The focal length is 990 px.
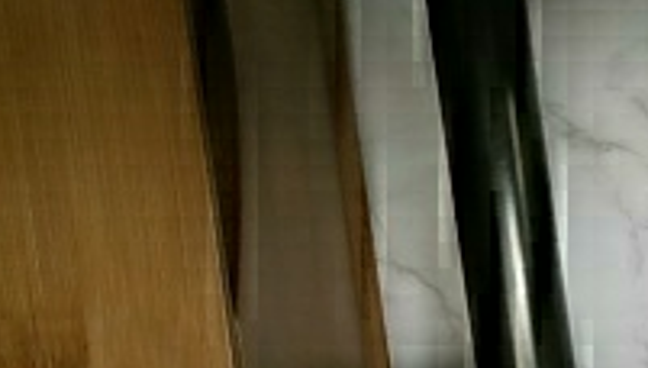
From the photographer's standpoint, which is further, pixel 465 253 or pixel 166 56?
pixel 465 253

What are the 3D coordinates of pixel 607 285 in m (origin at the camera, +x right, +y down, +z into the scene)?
(0.083, 0.030, 0.285)

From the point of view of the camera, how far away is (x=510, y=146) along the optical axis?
0.209 meters

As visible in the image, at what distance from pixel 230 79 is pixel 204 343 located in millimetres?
51

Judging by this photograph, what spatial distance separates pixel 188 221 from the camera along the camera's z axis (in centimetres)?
17.9

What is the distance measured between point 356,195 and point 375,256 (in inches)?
0.91

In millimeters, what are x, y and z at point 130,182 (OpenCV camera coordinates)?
(-35, 0, 181)

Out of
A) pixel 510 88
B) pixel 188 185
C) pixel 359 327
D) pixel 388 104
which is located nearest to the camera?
pixel 188 185

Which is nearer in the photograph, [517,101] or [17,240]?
[17,240]

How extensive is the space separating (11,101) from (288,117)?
6.7 centimetres

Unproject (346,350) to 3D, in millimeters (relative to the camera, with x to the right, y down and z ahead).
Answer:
(6, 44, 262)

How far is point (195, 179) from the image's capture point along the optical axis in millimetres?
178

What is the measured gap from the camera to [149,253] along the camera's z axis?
0.593 ft

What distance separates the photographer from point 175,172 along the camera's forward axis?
0.587 feet

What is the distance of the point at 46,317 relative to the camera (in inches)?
7.34

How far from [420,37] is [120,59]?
13.6cm

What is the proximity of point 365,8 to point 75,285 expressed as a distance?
149 mm

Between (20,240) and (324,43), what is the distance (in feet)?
0.381

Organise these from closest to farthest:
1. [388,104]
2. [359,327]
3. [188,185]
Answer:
[188,185]
[359,327]
[388,104]

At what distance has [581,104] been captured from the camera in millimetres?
286

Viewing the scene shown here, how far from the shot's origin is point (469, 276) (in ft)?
0.706

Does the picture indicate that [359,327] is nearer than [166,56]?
No

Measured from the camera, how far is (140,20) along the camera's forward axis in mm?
180
